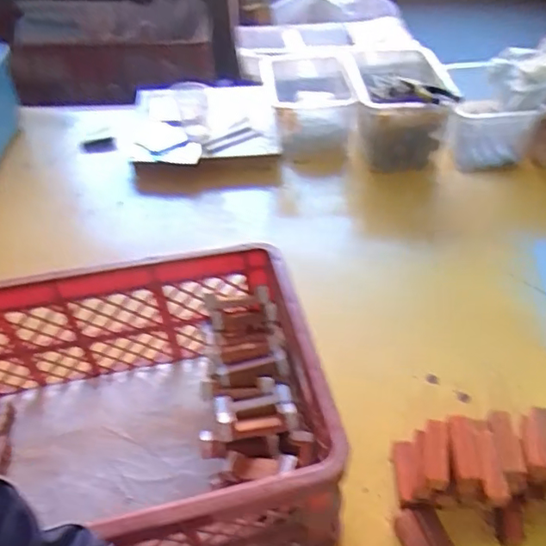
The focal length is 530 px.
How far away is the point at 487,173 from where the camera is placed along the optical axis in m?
1.060

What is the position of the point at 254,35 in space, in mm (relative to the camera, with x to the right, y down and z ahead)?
(-52, -789, 1972)

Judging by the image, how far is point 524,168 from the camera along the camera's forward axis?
41.32 inches

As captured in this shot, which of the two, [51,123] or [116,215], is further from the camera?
[51,123]

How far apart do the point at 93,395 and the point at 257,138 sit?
61.4 cm

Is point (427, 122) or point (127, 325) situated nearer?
point (127, 325)

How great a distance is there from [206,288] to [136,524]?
320 mm

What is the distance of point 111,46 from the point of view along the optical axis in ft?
5.069

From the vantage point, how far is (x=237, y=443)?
0.525 meters

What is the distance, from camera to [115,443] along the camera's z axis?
641 millimetres

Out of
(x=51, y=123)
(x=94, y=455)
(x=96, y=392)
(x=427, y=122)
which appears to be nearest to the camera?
(x=94, y=455)

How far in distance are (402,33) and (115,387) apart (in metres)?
1.775

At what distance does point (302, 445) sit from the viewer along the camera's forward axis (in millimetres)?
517

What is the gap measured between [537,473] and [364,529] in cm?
19.7

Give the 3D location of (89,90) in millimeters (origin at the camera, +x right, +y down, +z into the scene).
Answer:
(-473, -463, 1549)

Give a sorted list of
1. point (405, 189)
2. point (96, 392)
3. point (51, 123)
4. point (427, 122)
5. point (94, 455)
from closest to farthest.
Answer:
1. point (94, 455)
2. point (96, 392)
3. point (427, 122)
4. point (405, 189)
5. point (51, 123)

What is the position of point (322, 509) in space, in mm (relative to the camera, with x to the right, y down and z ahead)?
(46, 222, 473)

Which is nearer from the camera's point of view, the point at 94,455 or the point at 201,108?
the point at 94,455

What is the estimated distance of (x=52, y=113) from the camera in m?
1.282

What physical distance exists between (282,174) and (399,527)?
0.762 metres

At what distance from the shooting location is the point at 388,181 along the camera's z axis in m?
1.102

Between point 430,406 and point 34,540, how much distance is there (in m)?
0.500

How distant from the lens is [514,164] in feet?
3.461
